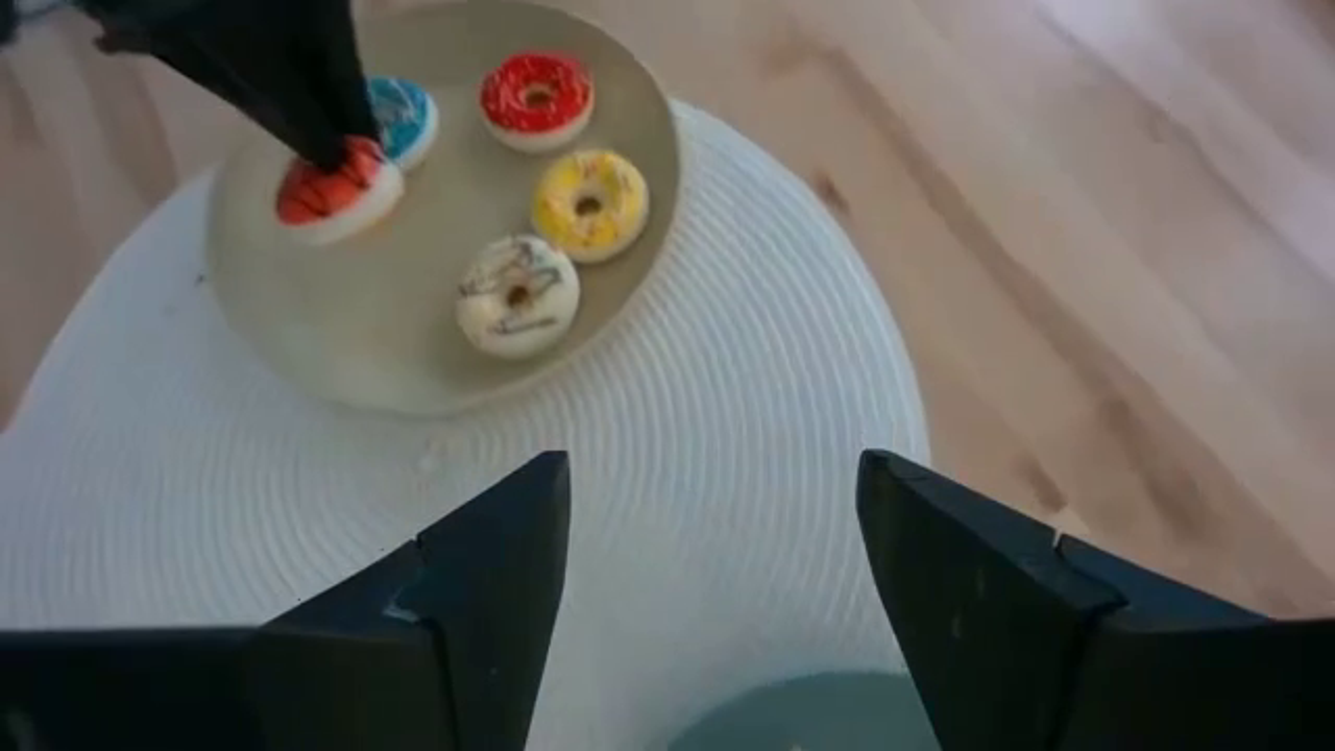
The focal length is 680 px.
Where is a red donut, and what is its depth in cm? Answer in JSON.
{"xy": [539, 84], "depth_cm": 29.7}
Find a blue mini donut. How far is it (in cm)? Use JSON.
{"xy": [401, 101], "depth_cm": 29.5}
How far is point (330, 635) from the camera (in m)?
0.041
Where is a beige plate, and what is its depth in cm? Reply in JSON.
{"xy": [341, 309], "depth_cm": 28.3}
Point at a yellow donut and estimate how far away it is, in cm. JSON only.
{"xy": [591, 201], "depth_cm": 28.5}
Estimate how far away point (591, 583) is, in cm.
24.5
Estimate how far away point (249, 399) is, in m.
0.277
